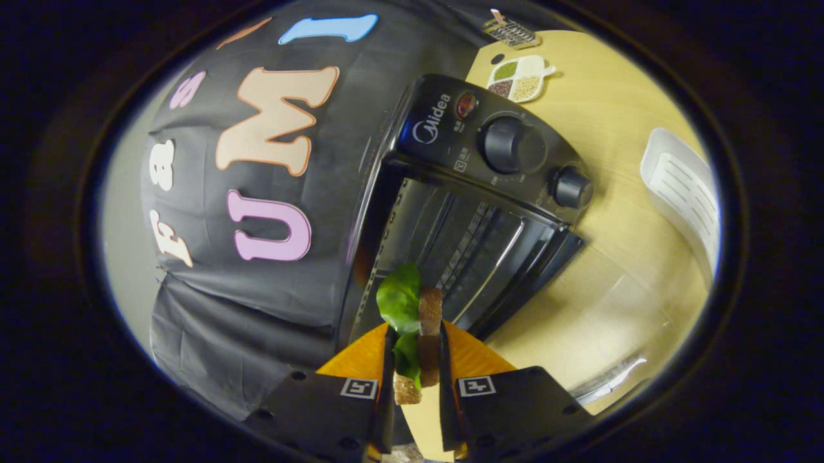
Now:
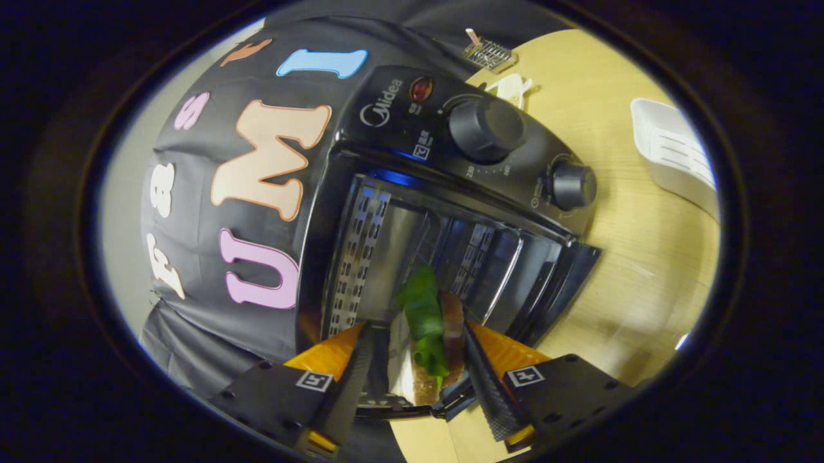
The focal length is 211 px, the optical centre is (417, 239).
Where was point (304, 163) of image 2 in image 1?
[312, 121]
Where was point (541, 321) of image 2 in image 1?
[529, 288]
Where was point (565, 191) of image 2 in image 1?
[565, 194]
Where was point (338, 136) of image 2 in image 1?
[392, 147]
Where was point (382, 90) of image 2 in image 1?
[431, 107]
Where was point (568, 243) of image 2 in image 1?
[560, 228]
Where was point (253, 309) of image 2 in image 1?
[262, 265]
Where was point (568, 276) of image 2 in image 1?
[555, 255]
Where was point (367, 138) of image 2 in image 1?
[417, 152]
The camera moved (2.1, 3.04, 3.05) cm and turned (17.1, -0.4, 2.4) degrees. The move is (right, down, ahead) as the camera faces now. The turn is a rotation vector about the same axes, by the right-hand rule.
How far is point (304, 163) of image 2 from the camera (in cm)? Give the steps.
Match in image 1: (312, 121)
Lens distortion: too large to triangulate
Estimated depth ≈ 50.6 cm
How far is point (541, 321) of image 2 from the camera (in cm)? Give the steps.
Match in image 1: (529, 288)
Lens distortion: too large to triangulate
Estimated depth ≈ 14.8 cm
